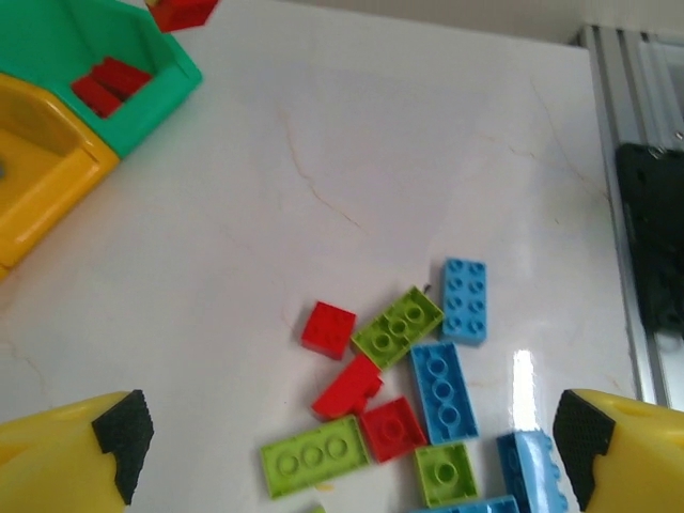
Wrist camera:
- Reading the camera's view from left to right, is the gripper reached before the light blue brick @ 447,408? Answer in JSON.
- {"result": "yes"}
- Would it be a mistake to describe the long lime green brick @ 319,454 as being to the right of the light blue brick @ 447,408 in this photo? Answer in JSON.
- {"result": "yes"}
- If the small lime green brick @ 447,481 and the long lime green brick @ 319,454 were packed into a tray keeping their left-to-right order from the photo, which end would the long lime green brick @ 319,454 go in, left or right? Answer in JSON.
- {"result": "left"}
